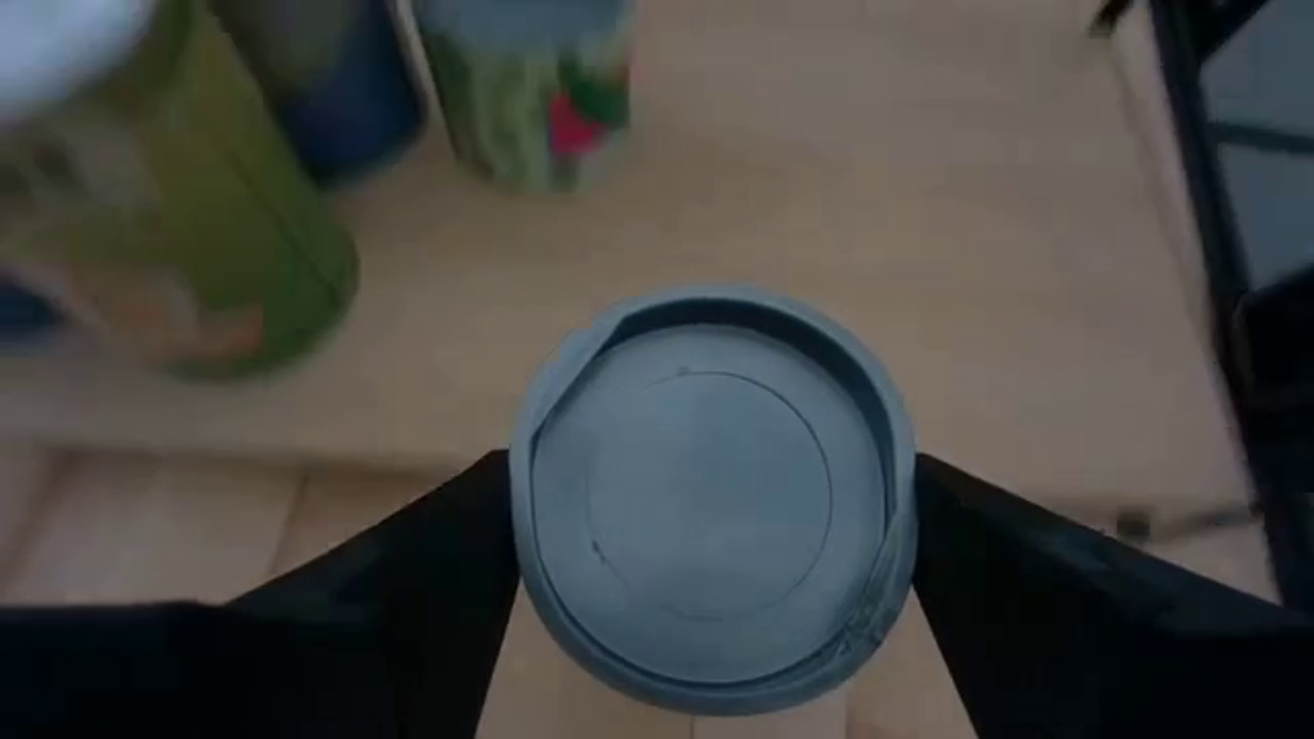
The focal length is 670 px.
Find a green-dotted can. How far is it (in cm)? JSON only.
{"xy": [526, 54], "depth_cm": 16.9}
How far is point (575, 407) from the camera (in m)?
0.108
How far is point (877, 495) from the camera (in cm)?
10.3
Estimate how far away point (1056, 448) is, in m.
0.201
